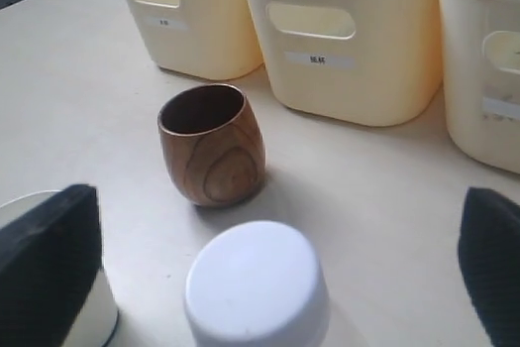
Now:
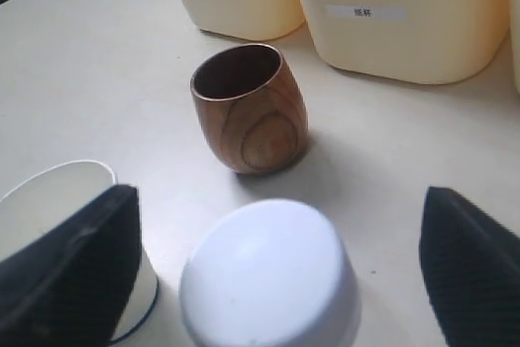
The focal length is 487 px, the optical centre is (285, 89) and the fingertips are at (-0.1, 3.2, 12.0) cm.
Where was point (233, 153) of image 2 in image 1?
[195, 186]
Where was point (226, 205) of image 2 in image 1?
[187, 237]
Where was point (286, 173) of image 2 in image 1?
[244, 207]
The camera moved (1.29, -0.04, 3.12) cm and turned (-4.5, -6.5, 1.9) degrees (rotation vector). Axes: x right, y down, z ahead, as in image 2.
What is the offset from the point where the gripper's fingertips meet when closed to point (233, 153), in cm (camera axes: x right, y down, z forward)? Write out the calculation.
Match in image 1: (195, 186)
Lens distortion: small
With the camera's turn undone = (195, 186) rotated by (4.5, 6.5, -1.9) degrees = (255, 148)
Disparity in x = 255 - 233 = 22 px
Pixels from centre = 255 - 285 = -30 px
Depth = (focal length × move right - pixels from centre × move ahead) / disparity = (487 × 1.29 - (-30) × 3.12) / 22 = (628.23 - (-93.6)) / 22 = 721.83 / 22 = 32.8 cm
Right of the camera = (x - centre x) × depth / focal length = (233 - 285) × 32.8 / 487 = -3.5 cm
Down from the camera = (y - centre y) × depth / focal length = (153 - 89) × 32.8 / 487 = 4.3 cm
Offset = (right, down, depth) - fingertips = (-3.5, 4.3, 32.8) - (-0.1, 3.2, 12.0) = (-3.4, 1.1, 20.8) cm
Would closing now pinch that exact spot? no
